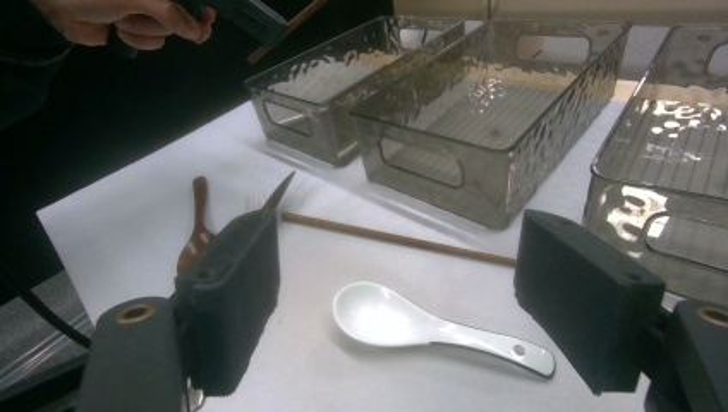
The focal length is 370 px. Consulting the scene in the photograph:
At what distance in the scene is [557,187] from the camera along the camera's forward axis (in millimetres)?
318

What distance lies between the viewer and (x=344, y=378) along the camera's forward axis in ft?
0.76

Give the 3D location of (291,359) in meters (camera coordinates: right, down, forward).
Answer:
(-0.048, 0.101, 0.248)

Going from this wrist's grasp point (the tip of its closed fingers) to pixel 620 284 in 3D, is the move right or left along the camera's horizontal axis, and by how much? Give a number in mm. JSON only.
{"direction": "right", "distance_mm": 37}

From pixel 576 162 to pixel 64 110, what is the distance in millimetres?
1264

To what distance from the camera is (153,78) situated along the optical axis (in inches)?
45.34

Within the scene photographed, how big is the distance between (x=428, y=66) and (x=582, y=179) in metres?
0.19

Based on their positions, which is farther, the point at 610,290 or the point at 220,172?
the point at 220,172

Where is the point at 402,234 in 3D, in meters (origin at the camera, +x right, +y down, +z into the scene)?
(0.034, 0.022, 0.314)

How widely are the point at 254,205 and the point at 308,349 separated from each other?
18.6 cm

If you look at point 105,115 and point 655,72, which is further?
point 105,115

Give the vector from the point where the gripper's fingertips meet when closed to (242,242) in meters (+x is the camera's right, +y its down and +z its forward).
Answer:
(-0.035, -0.001, -0.033)

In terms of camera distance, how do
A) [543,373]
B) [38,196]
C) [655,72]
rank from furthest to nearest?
[38,196], [655,72], [543,373]

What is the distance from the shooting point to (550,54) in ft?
1.42

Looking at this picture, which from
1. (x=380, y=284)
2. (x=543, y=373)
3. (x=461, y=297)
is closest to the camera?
(x=543, y=373)

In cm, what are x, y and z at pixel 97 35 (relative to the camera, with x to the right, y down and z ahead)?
(-22.1, -14.4, 30.8)

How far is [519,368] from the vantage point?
0.705 ft

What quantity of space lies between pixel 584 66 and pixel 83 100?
1232 mm

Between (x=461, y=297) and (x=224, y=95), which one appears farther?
(x=224, y=95)

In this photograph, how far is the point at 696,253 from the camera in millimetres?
244

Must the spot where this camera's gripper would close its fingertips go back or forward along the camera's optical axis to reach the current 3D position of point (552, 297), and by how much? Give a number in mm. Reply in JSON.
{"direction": "back", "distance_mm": 26}

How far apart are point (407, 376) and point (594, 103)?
1.022ft

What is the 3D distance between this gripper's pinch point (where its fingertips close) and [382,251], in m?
0.19

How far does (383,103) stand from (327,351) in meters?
0.23

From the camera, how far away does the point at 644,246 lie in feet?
0.71

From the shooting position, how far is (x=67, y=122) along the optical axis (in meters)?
1.05

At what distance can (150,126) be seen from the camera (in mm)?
1200
